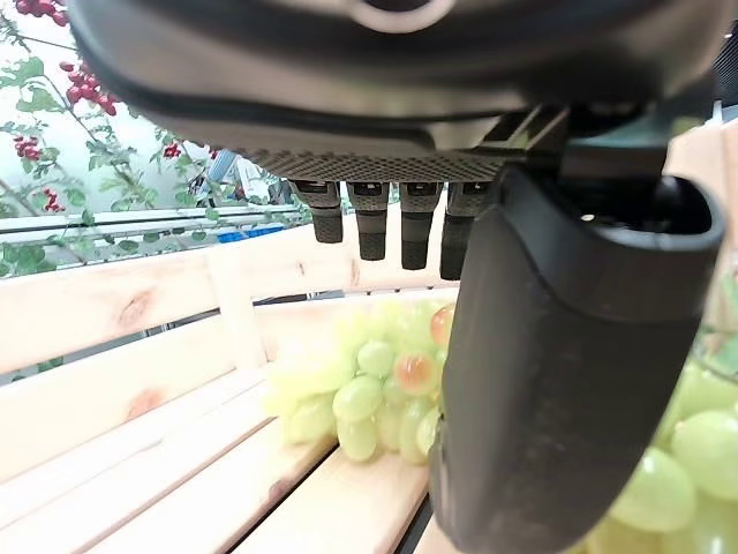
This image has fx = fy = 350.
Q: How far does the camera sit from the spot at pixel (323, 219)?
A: 14.3 cm
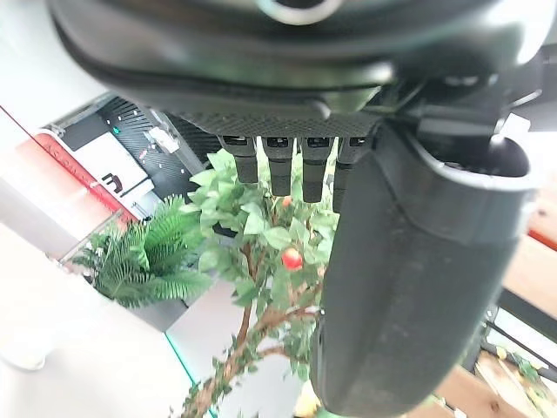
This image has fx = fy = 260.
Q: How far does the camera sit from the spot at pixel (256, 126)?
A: 7.9 cm
